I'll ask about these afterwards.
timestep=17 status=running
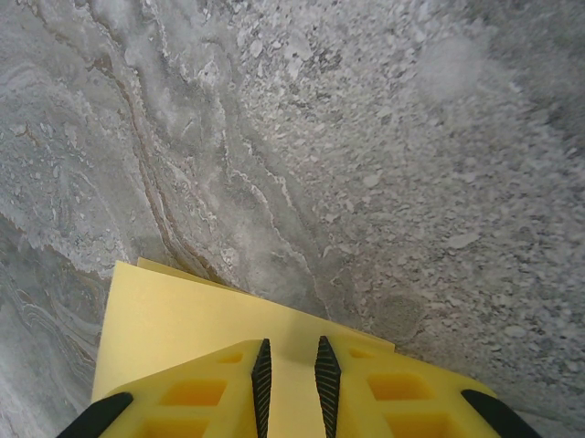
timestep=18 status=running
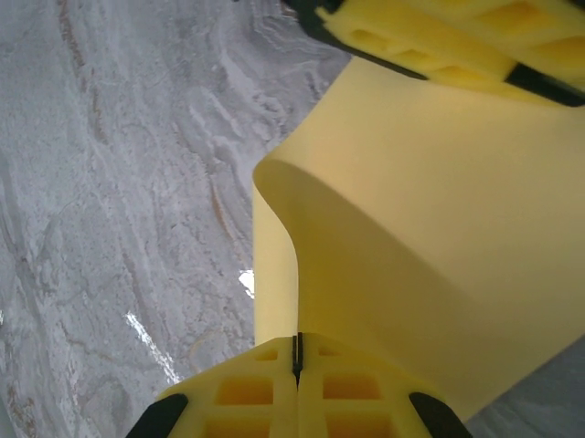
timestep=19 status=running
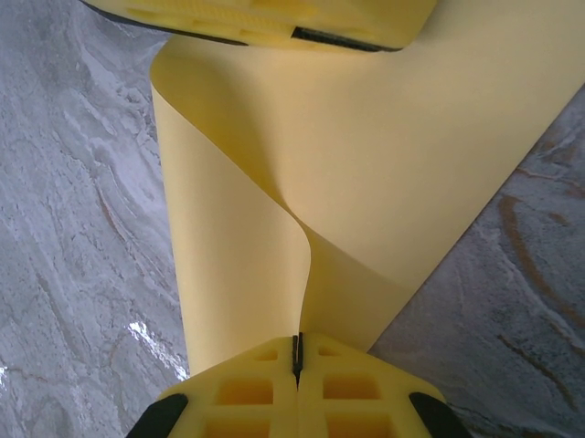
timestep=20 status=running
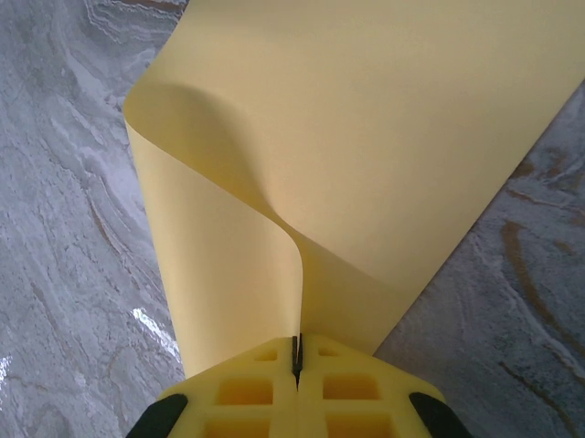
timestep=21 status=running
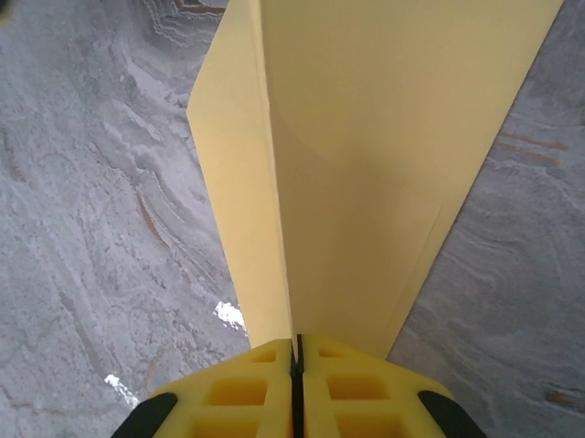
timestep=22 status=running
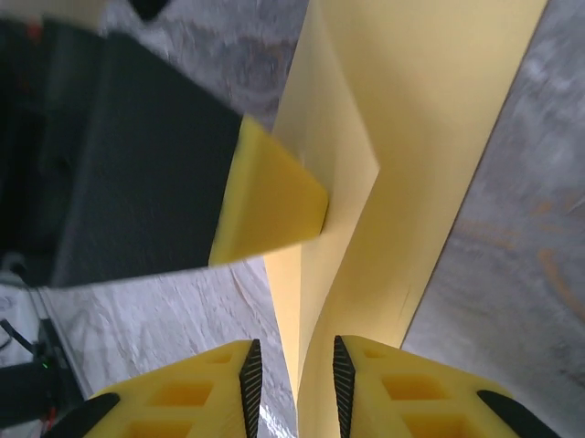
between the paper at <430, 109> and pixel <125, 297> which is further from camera Pixel <125, 297>
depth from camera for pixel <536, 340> 9 centimetres
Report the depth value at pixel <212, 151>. 8 centimetres
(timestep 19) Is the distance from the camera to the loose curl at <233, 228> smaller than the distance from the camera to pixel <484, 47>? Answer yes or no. No
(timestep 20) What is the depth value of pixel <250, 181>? 10 centimetres
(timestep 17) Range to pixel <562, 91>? 6 centimetres
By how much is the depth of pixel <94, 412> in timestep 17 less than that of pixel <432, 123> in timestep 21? 3 centimetres
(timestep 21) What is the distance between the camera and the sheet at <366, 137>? 10 centimetres
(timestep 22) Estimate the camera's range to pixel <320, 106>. 14 centimetres
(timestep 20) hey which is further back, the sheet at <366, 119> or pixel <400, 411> The sheet at <366, 119>
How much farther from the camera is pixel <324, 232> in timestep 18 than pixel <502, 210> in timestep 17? 5 centimetres
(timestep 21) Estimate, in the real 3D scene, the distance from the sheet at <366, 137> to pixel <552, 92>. 4 centimetres
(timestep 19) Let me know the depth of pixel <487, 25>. 7 centimetres
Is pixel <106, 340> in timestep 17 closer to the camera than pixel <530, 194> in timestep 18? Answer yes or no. No
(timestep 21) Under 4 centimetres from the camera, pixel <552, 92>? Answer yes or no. No
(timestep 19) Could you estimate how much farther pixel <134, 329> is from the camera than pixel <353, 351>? 5 centimetres
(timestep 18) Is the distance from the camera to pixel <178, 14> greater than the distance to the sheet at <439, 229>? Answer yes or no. Yes
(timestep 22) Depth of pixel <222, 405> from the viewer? 6 centimetres
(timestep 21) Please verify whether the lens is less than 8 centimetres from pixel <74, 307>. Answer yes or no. No
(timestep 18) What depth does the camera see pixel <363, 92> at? 11 centimetres
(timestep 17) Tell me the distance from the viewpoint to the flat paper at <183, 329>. 12 centimetres
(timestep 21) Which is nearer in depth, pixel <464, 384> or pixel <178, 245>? Pixel <464, 384>
